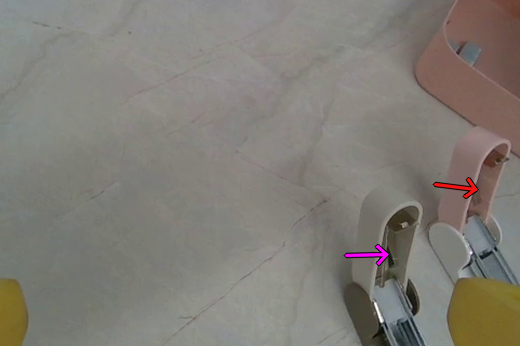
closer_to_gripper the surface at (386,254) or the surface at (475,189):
The surface at (386,254).
